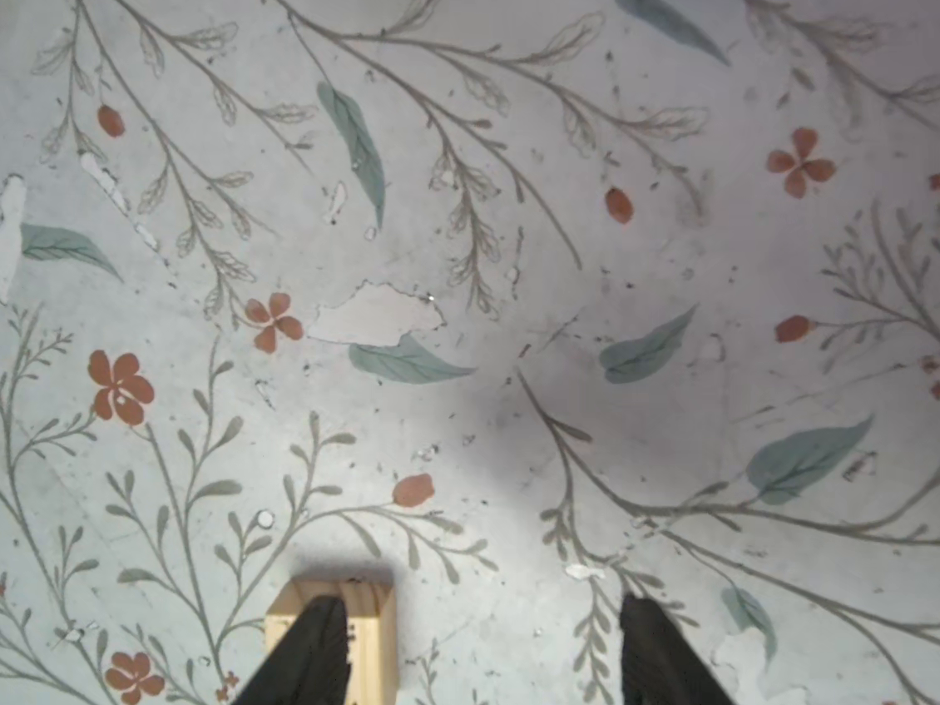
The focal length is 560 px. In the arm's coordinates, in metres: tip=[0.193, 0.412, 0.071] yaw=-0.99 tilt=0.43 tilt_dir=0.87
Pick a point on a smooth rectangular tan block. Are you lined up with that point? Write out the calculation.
Smooth rectangular tan block: at (373, 657)
Going straight down, the gripper lands at: (502, 510)
Error right in the picture ≈ -0.031 m
Error up in the picture ≈ -0.030 m
Picture right, in the arm's axes = (cos(yaw), sin(yaw)) = (cos(-0.99), sin(-0.99)) = (0.549, -0.836)
Picture up, in the arm's axes = (-sin(yaw), cos(yaw)) = (0.836, 0.549)
Move = error right × picture right + error up × picture up = -0.031 × (0.549, -0.836) + (-0.030) × (0.836, 0.549) = (-0.042, 0.009) m
Target = tip + move = (0.193, 0.412) + (-0.042, 0.009) = (0.151, 0.421) m
Distance to move = √((-0.042)² + 0.009²) = 0.043 m
Lined up (within 0.02 m)? 0.043 ≥ 0.02, so no
